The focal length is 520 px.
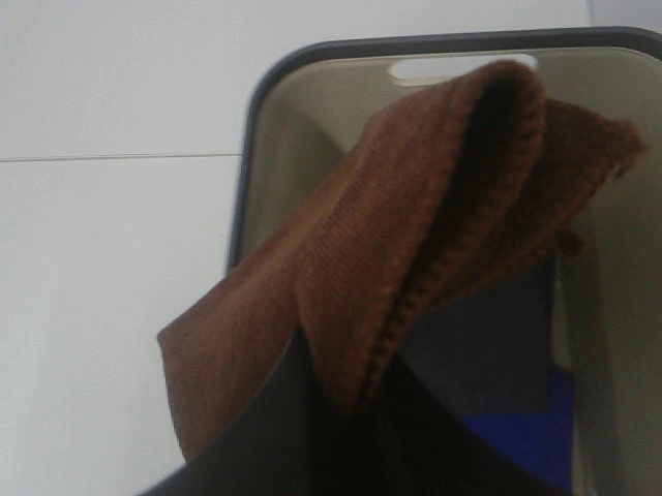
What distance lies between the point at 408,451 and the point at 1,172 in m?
0.603

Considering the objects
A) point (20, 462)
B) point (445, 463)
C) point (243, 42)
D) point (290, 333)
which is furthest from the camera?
point (243, 42)

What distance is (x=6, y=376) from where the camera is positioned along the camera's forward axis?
47.6 cm

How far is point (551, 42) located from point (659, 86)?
0.052 metres

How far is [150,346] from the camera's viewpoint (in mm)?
472

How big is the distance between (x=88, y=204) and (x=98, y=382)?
178 mm

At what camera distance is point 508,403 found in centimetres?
32.2

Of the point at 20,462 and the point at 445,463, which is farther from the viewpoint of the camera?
the point at 20,462

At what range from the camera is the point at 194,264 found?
19.47 inches

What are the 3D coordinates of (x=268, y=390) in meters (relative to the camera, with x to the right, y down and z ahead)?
(-0.011, 0.027, 0.088)

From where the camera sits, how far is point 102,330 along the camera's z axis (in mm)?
482

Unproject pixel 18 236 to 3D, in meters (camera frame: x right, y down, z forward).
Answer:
(-0.313, 0.006, 0.522)

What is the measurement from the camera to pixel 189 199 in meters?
0.517

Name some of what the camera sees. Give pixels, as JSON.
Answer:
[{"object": "folded towel", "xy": [434, 228]}]

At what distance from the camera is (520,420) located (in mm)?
322

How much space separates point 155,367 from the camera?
0.466 meters

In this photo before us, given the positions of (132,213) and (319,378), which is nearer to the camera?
(319,378)

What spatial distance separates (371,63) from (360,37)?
319 millimetres
